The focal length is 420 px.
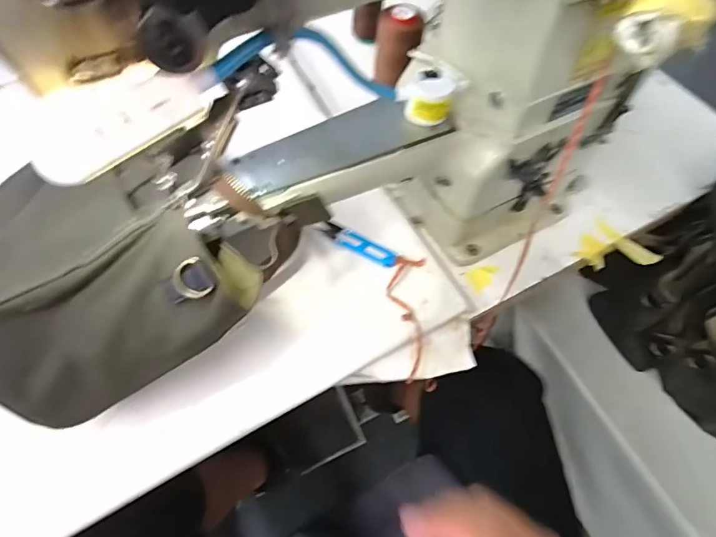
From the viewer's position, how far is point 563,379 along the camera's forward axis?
2.150 ft

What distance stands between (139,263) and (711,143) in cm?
68.3

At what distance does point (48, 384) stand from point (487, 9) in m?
0.421

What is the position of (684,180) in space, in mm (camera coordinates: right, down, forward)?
(408, -110, 520)

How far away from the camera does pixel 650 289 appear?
0.512m

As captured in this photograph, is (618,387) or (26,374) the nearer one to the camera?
(26,374)

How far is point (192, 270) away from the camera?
294 mm

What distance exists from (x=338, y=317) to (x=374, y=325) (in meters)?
0.037

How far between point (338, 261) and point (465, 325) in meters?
0.149

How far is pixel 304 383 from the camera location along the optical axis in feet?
1.258

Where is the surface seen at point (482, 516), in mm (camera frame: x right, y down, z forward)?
(68, 135, 227)

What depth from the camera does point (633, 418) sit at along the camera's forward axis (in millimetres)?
632

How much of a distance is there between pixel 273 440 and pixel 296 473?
0.288ft

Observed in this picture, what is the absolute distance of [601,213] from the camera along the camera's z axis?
500mm

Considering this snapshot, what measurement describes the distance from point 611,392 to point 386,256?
1.543 feet

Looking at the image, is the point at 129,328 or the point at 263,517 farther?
the point at 263,517

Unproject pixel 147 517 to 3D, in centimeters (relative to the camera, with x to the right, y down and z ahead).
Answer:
(-26.0, 30.8, 51.6)

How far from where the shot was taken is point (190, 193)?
0.299m

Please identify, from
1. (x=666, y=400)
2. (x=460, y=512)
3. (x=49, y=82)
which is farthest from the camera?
(x=666, y=400)

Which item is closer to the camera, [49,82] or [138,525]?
[49,82]

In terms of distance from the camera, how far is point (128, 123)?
19.1cm

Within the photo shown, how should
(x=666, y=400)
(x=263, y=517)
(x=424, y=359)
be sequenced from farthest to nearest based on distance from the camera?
(x=263, y=517) > (x=666, y=400) > (x=424, y=359)

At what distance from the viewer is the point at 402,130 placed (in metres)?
0.347
